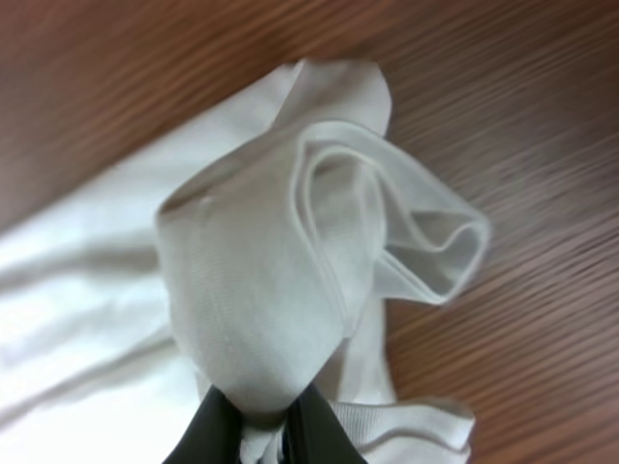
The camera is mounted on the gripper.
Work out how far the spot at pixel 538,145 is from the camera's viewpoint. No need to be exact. That's 17 cm.
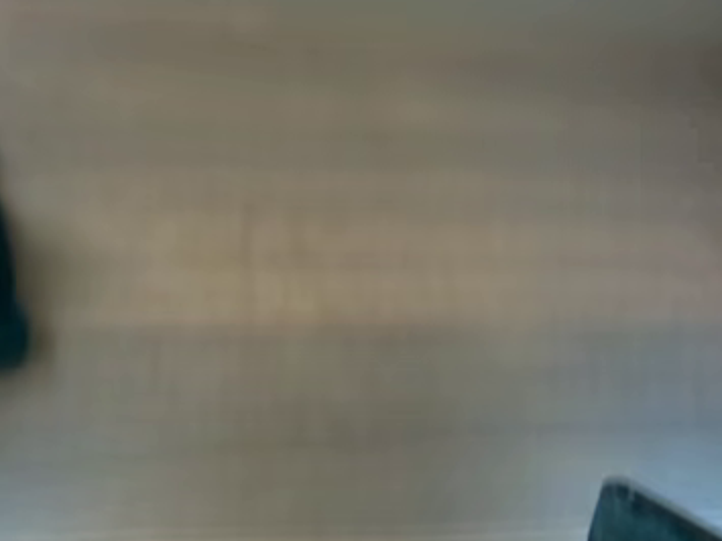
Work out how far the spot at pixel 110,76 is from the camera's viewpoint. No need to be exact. That's 50 cm.
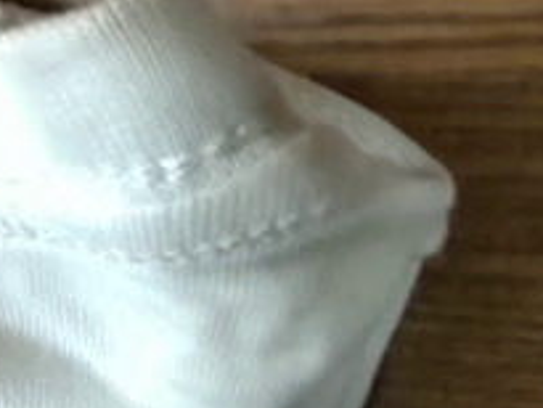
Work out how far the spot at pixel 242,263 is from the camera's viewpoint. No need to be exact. That's 9 cm.
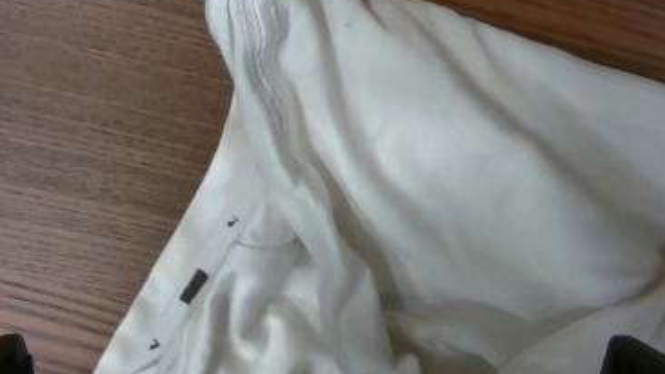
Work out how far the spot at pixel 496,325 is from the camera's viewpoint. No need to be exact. That's 20 cm.
